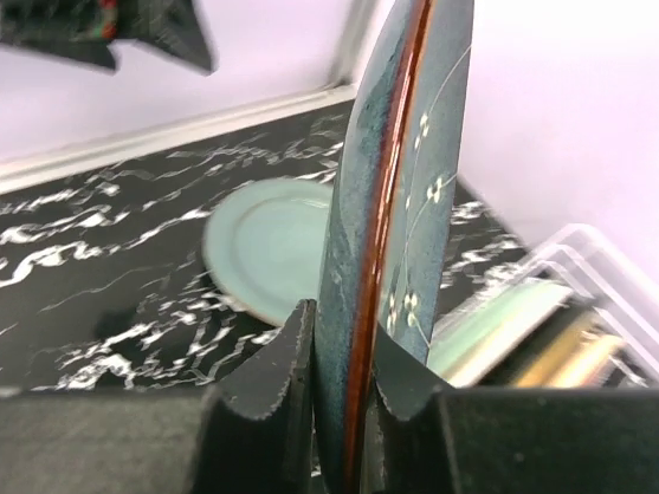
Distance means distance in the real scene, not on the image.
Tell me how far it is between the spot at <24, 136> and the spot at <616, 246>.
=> 29.8 inches
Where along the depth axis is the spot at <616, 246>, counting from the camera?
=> 22.8 inches
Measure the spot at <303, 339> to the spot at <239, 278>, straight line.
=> 15.4 inches
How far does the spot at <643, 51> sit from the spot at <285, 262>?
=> 17.5 inches
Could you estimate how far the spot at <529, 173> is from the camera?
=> 25.1 inches
